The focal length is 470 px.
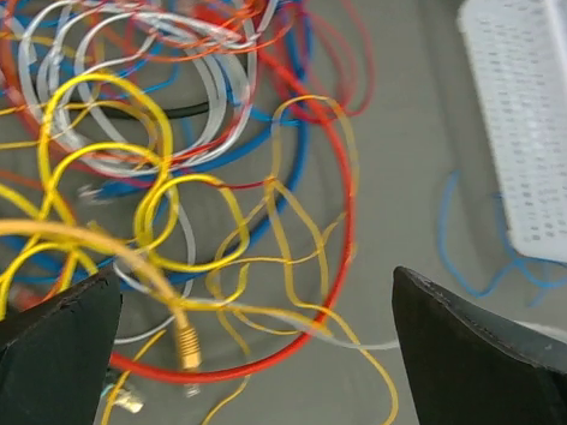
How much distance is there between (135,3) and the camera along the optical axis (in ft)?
0.95

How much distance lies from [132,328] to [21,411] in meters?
0.18

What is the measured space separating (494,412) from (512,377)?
10mm

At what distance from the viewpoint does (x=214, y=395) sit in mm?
280

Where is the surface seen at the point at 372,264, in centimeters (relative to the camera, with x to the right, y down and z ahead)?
(7.1, 4.2, 37.9)

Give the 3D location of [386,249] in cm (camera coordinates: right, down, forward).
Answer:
(8.4, 3.0, 39.1)

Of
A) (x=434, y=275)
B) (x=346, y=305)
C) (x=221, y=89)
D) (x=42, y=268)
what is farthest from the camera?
(x=434, y=275)

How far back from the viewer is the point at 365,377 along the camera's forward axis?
1.158 feet

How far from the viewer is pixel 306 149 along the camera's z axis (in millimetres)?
359

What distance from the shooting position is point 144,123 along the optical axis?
275mm

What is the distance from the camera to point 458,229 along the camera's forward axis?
1.489 feet

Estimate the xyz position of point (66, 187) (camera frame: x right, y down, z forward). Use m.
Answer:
(-0.119, -0.014, 0.249)

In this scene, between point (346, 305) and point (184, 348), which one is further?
point (346, 305)

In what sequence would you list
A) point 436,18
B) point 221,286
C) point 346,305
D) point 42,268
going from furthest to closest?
point 436,18, point 346,305, point 221,286, point 42,268

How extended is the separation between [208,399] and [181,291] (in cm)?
6.7

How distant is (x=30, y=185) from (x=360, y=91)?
10.91 inches

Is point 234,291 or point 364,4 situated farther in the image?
point 364,4

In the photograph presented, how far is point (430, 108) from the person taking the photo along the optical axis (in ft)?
1.52

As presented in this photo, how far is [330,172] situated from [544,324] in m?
0.32

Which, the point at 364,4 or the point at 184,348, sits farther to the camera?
the point at 364,4

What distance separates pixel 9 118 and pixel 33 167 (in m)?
0.03

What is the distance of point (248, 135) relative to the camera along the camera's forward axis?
1.073 feet

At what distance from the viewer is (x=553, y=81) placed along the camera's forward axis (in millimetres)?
424
